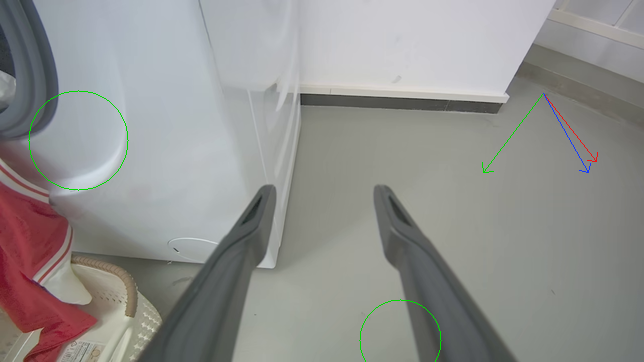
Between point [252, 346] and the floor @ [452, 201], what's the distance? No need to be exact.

approx. 525 mm

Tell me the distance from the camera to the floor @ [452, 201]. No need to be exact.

approx. 597 mm

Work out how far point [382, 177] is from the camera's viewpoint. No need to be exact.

approx. 645 mm

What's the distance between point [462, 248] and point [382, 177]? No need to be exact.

approx. 242 mm

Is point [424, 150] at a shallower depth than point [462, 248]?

no

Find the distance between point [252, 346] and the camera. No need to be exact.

approx. 400 mm

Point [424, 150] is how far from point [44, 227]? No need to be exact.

approx. 790 mm

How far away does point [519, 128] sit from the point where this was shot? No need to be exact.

approx. 786 mm

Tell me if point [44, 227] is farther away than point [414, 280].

yes

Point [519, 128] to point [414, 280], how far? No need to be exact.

approx. 964 mm

